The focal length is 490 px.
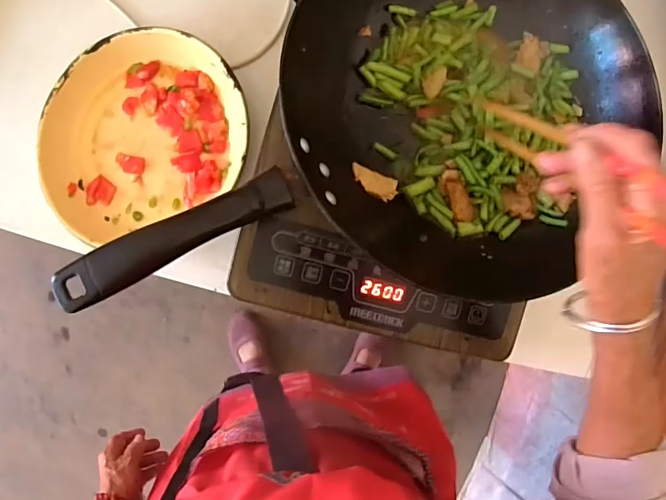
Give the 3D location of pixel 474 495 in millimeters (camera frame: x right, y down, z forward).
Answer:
(362, 625, 1095)

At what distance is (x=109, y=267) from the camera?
293mm

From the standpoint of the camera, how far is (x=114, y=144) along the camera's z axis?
1.551 feet

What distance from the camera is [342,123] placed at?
1.271 ft

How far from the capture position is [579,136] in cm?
23.7

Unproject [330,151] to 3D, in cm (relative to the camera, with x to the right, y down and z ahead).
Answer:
(-0.2, -7.6, 37.5)

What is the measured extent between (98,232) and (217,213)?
240 millimetres

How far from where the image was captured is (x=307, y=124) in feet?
1.164

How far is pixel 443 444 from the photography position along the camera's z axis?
54.1 cm

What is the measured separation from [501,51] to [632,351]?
0.964ft

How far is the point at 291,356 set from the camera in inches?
46.52

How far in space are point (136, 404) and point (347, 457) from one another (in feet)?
3.230

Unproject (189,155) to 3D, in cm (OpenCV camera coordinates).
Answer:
(-14.5, -9.5, 47.2)

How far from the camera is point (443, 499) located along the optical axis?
39.4 cm

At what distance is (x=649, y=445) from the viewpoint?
0.818 feet
